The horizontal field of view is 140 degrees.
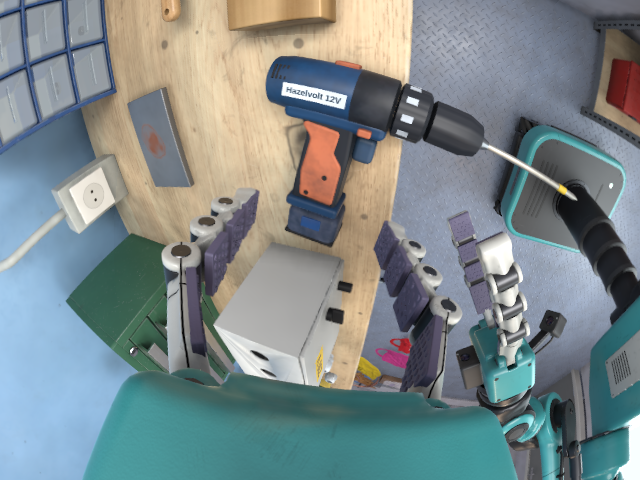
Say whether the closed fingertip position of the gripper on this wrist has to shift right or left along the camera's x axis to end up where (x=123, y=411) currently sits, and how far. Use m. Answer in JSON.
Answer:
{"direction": "left", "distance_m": 0.031}

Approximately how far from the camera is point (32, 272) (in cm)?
33.5

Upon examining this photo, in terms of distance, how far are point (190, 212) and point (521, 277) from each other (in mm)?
468

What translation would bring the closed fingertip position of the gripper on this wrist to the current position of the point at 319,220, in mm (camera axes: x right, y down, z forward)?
(0, -16, 130)

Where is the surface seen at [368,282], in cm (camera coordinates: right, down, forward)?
(7.2, 6.3, 38.1)

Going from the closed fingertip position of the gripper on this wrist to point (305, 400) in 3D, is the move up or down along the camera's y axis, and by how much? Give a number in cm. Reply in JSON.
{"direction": "down", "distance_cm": 3.5}

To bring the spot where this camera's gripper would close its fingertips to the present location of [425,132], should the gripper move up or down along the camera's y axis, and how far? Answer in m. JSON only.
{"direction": "up", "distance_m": 0.086}

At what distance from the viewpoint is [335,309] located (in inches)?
12.33

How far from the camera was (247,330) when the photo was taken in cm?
27.8

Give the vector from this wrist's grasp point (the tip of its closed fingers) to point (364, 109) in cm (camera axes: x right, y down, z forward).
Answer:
(3.6, -9.8, 3.8)

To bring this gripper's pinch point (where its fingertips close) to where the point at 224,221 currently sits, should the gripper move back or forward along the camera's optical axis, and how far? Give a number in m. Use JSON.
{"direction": "back", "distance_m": 0.037}

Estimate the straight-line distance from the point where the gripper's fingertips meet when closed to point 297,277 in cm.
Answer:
20.0

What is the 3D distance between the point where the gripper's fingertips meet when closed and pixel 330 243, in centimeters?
14.7

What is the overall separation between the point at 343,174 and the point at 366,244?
12.2 centimetres

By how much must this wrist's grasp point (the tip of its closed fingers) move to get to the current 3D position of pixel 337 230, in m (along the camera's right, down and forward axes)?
(0.021, -0.006, 0.148)

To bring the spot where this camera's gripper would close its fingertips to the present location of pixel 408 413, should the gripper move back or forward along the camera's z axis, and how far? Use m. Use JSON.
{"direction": "back", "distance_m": 0.107}

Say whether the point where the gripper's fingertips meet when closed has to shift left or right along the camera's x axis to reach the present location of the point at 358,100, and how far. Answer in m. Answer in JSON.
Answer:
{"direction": "right", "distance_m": 0.031}

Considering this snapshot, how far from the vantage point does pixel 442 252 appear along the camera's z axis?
1359 mm

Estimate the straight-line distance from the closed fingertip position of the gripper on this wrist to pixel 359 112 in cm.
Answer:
11.0

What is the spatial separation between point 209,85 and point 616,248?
102.0cm
